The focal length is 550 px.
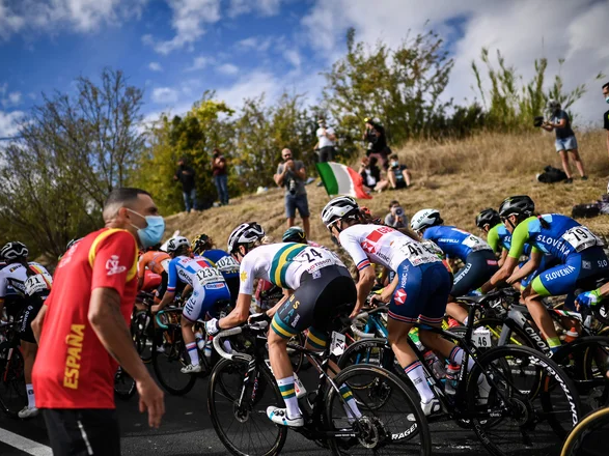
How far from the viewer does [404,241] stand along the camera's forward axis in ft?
15.8

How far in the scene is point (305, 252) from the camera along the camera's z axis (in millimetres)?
4572

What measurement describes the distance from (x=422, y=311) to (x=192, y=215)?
58.8 ft

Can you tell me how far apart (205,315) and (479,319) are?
341 centimetres

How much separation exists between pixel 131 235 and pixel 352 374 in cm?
206

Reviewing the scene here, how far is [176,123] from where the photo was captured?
116 ft

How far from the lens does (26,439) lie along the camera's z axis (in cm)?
549

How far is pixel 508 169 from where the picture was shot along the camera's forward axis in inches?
684

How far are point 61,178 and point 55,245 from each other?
109 inches

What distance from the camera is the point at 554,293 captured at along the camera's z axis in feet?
18.3

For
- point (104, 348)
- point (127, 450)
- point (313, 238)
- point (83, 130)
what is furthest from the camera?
point (83, 130)

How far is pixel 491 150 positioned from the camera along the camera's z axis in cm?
1913

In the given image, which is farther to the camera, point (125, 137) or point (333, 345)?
point (125, 137)

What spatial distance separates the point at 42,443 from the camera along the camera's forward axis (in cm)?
539

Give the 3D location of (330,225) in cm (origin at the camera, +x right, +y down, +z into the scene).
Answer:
(25, -3, 534)

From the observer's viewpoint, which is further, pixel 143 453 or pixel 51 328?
pixel 143 453

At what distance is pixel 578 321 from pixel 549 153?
43.6ft

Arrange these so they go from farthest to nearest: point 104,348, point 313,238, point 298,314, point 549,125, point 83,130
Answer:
point 83,130, point 313,238, point 549,125, point 298,314, point 104,348

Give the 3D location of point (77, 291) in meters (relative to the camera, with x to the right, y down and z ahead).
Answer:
(-1.10, 0.31, 2.63)

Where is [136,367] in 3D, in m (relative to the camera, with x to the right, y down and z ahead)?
(-0.77, 0.64, 2.51)

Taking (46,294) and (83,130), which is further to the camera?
(83,130)

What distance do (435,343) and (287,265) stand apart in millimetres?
1456

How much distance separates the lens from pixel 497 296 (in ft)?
17.1
